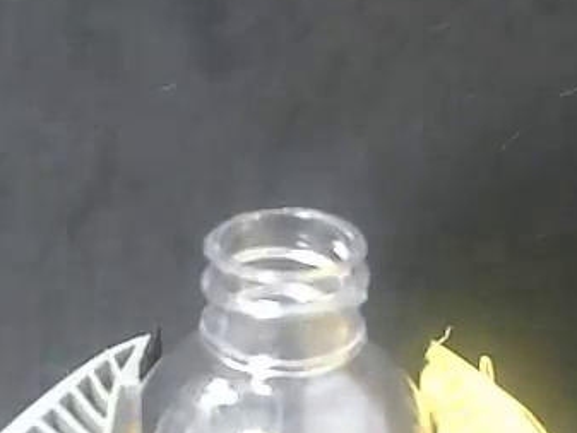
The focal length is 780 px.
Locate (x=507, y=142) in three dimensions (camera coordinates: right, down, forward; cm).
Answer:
(4.9, -1.6, 17.7)

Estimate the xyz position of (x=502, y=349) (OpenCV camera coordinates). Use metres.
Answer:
(0.049, 0.031, 0.179)

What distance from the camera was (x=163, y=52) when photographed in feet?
0.597

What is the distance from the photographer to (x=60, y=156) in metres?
0.185

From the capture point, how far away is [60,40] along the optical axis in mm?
184

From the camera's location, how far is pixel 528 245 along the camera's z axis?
17.8 centimetres

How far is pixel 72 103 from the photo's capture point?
0.184 meters

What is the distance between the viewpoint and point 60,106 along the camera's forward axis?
0.185 metres

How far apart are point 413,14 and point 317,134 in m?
0.034

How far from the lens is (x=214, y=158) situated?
182mm

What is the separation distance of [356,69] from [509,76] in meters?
0.034

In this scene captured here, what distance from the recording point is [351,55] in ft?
0.587

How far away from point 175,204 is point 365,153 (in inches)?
1.81

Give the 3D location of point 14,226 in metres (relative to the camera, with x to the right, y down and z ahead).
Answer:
(-0.066, 0.002, 0.187)

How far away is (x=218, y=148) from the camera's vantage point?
182mm

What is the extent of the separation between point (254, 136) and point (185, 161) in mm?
17

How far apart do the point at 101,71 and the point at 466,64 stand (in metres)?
0.084
